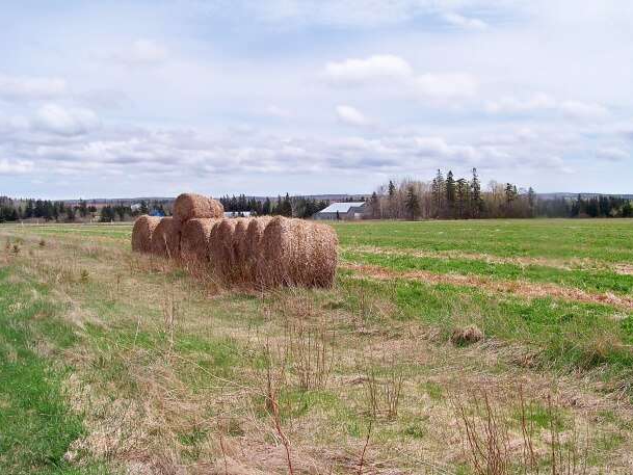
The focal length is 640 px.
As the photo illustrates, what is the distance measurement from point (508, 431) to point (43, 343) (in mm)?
6579

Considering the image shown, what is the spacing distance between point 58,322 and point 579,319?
873 centimetres

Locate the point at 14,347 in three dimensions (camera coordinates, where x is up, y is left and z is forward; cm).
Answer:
(-153, 419, 891)

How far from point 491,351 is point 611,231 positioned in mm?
37101

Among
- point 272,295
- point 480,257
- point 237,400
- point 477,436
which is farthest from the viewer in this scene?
point 480,257

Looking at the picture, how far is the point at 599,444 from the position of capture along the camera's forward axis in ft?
18.8

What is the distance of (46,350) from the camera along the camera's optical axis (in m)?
8.84

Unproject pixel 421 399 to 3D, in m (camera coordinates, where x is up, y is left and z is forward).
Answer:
(-1.78, -1.15, 6.97)

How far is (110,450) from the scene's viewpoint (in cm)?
556

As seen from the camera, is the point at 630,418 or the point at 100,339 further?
the point at 100,339

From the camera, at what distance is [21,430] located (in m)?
5.98

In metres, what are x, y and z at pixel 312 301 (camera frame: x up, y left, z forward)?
(-1.39, 0.09, 13.72)

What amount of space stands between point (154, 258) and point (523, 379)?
18529mm

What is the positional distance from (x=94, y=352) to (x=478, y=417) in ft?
17.2

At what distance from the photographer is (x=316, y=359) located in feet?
28.2

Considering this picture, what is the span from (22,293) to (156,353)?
22.9ft

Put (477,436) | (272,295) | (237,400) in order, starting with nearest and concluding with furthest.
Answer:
(477,436)
(237,400)
(272,295)

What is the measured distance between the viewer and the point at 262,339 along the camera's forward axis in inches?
400

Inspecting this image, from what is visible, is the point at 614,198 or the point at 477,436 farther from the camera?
the point at 614,198

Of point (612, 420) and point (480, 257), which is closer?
point (612, 420)

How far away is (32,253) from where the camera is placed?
2792 centimetres

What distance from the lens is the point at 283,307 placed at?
1258cm

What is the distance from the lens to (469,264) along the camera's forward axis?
2134 centimetres
